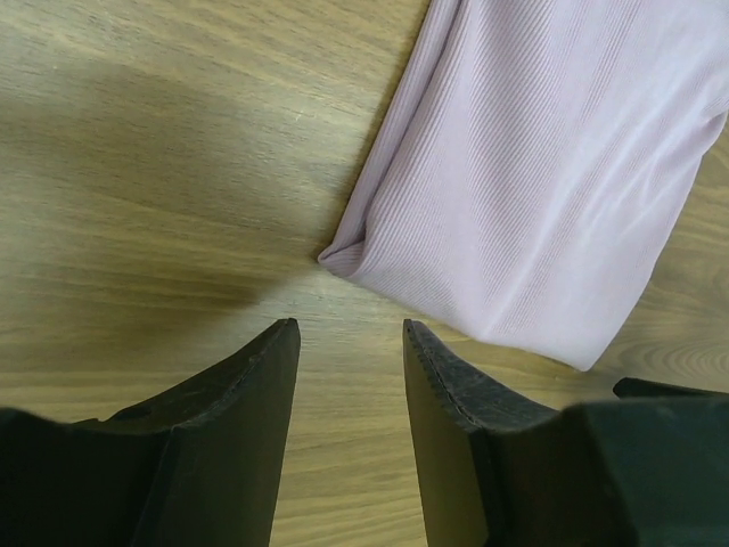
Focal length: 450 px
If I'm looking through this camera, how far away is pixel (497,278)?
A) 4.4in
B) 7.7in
B)
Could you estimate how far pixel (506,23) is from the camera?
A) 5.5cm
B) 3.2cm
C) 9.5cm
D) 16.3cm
D)
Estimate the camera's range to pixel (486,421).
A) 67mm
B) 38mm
A)
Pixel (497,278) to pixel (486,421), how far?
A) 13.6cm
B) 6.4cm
A)
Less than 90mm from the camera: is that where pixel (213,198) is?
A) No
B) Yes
A)
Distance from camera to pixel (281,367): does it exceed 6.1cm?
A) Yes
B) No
A)
